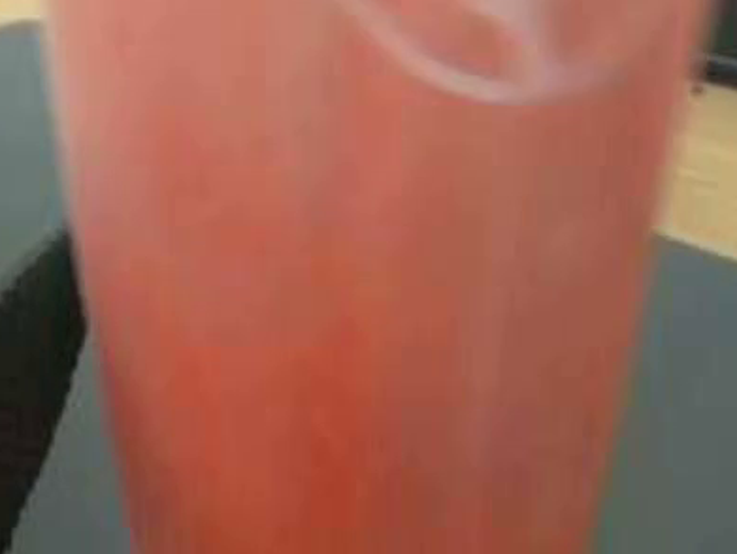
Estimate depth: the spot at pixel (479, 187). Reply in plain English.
I'd say 7 cm.
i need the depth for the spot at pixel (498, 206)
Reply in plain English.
About 7 cm.
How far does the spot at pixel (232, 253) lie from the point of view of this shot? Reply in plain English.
About 7 cm.
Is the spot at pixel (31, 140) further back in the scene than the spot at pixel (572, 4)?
yes
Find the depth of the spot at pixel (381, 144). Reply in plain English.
Its depth is about 7 cm.
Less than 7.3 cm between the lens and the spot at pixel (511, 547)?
no
